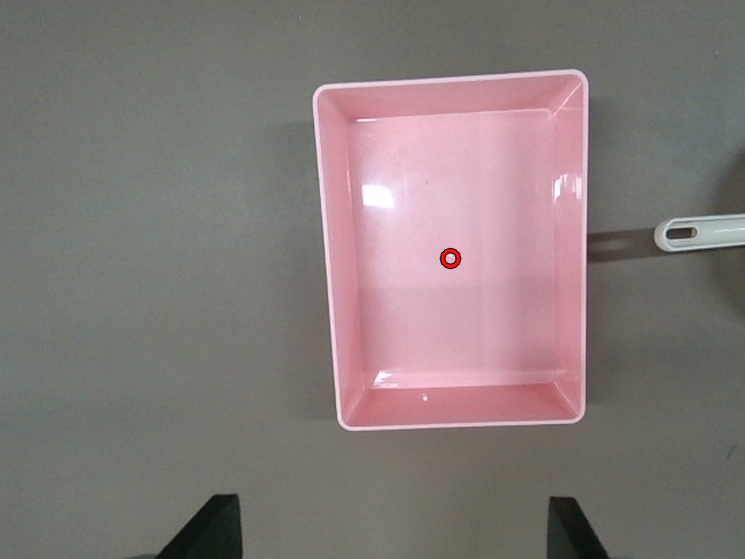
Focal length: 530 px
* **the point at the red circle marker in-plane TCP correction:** 35 mm right and 104 mm up
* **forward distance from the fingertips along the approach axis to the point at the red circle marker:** 422 mm
